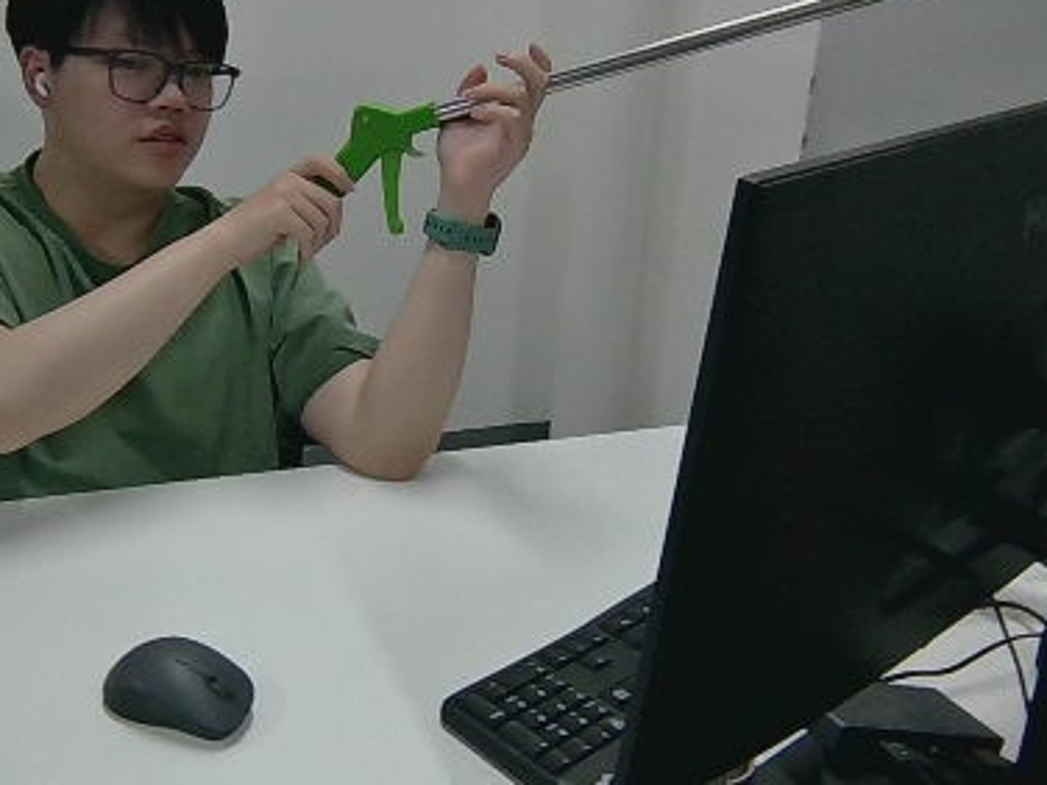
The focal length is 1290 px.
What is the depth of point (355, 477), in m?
1.19
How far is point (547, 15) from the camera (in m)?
2.42
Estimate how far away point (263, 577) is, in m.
1.04
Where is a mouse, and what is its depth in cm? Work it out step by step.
Location: (182, 683)
Opposite edges: (113, 668), (251, 702)
Span in the image = sqrt((251 - 113)**2 + (702 - 668)**2) = 142 px
Real span ~ 9.7 cm
Distance = focal length * real span / span in the image = 1290 * 9.7 / 142 = 88.1 cm
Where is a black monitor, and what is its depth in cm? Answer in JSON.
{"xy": [917, 402], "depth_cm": 61.3}
